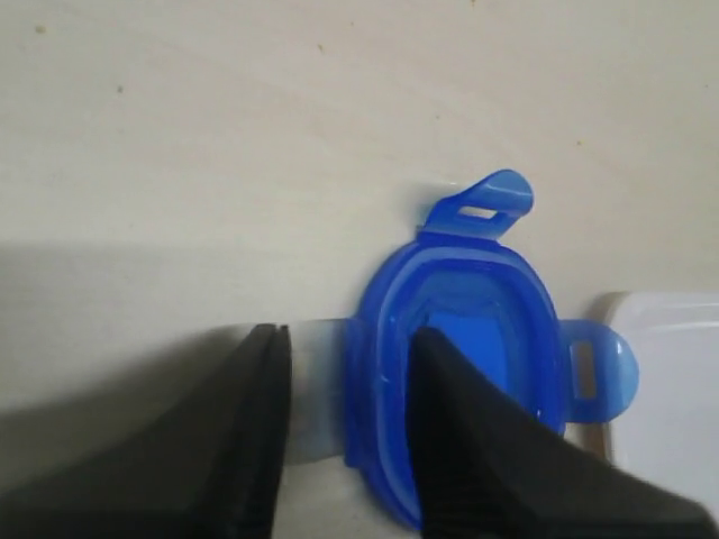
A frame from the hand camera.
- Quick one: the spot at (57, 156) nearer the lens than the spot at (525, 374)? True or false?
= true
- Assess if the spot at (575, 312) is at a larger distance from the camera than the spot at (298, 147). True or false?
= true
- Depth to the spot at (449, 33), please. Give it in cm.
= 19.1
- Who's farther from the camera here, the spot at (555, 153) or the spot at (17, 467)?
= spot at (555, 153)
